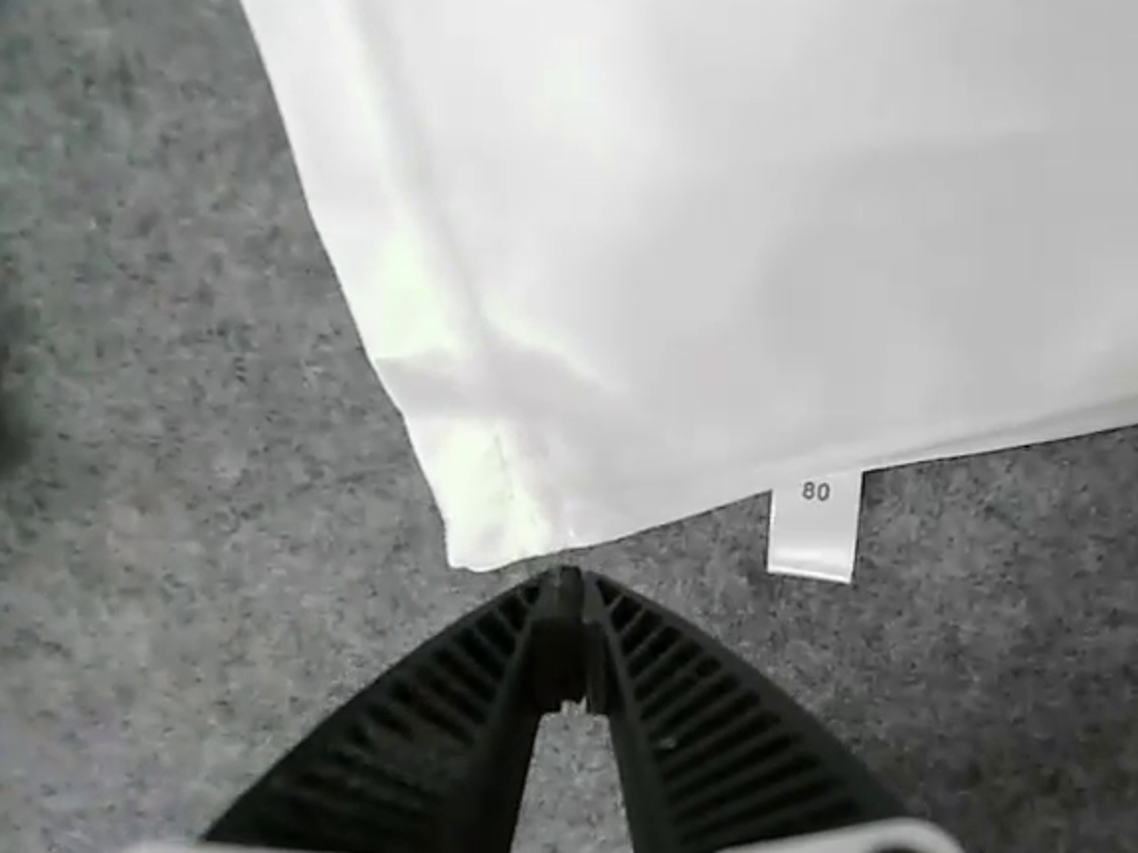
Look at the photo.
What's the camera depth reading for the small size label @ <814, 525>? Report lengths in centimeters. No need to be exact.
Answer:
16 cm or so.
